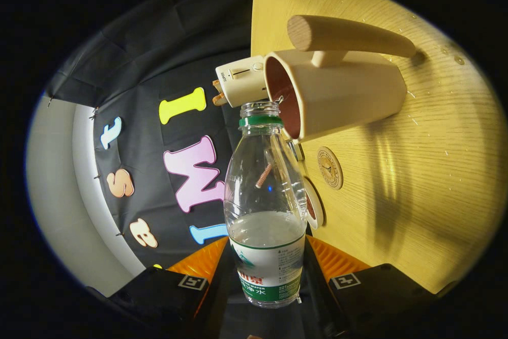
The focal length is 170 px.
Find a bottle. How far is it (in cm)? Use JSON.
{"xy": [265, 206], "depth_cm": 10.0}
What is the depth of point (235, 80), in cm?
37.7
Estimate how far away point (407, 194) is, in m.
0.154
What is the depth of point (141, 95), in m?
0.702
